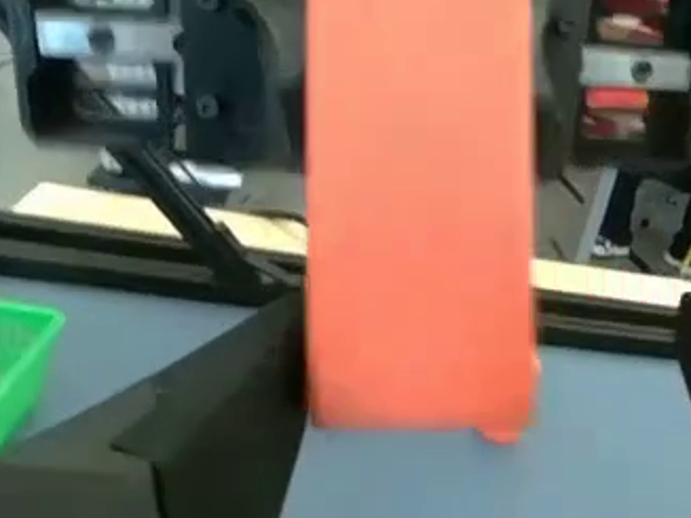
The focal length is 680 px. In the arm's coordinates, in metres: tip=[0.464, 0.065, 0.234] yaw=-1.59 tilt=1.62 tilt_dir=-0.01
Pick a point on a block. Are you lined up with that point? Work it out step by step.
Block: at (417, 180)
Where the gripper would land if it went straight down: below the picture
Gap right in the picture: about -0.016 m
Gap up in the picture: about -0.011 m (measured in the arm's xy plane; from this camera angle, the point appears above the landing spot)
Picture right, in the arm's axes = (cos(yaw), sin(yaw)) = (cos(-1.59), sin(-1.59)) = (-0.019, -1.000)
Picture up, in the arm's axes = (-sin(yaw), cos(yaw)) = (1.000, -0.019)
Move = gap right * picture right + gap up * picture up = -0.016 * (-0.019, -1.000) + (-0.011) * (1.000, -0.019) = (-0.011, 0.016) m
Target = tip + move = (0.464, 0.065) + (-0.011, 0.016) = (0.453, 0.081) m
Length of the move = sqrt((-0.011)^2 + 0.016^2) = 0.019 m
Lined up (within 0.02 m)? 0.019 < 0.02, so yes
